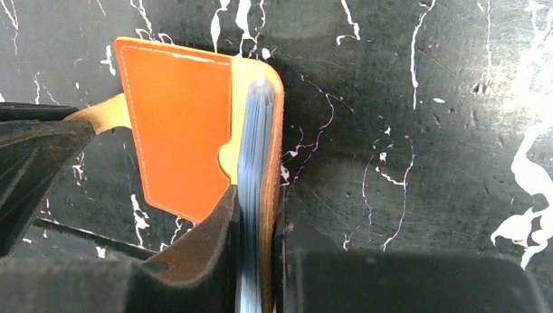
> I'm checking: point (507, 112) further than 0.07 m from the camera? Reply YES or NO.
YES.
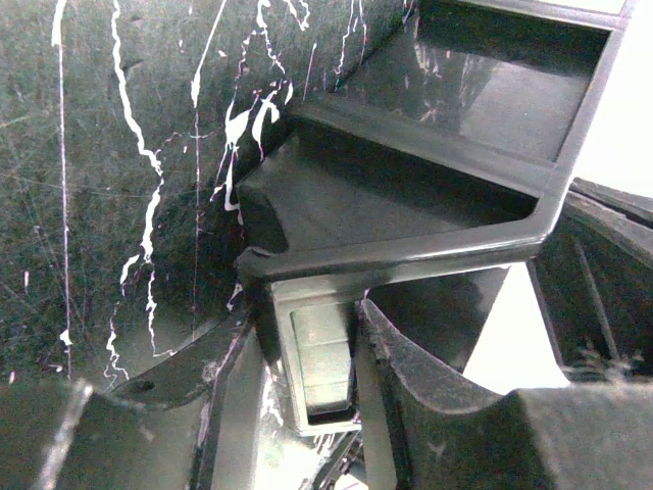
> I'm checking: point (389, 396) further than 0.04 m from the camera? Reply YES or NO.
YES.
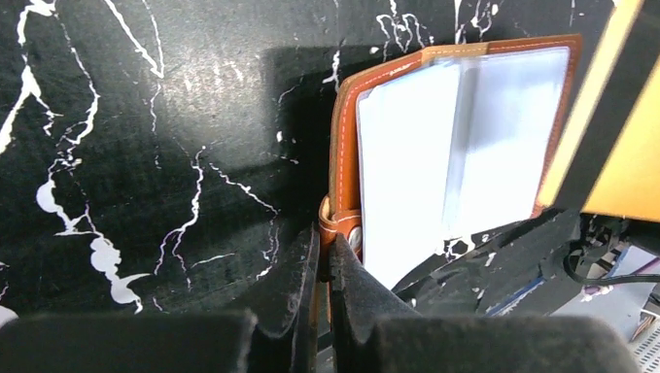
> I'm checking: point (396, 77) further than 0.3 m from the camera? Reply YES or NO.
NO.
